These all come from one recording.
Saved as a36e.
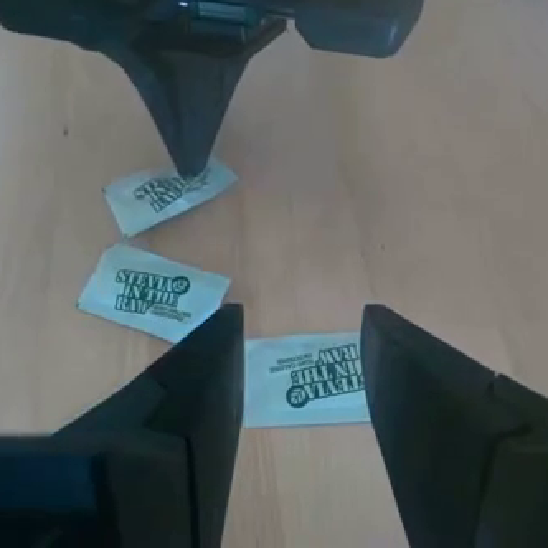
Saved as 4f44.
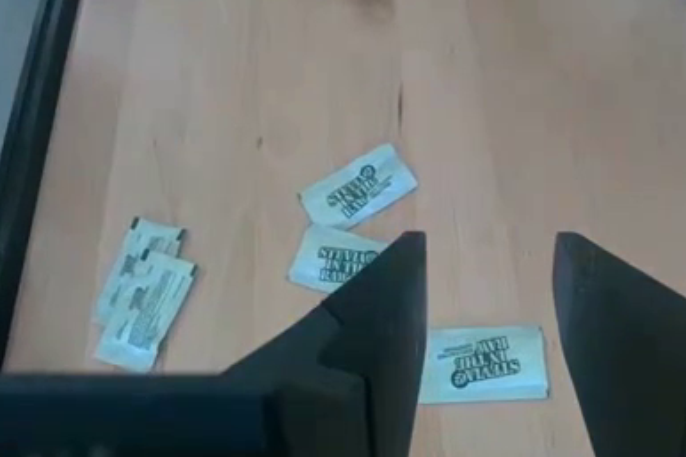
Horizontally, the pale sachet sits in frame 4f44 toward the right.
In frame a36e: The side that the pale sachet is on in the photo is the left.
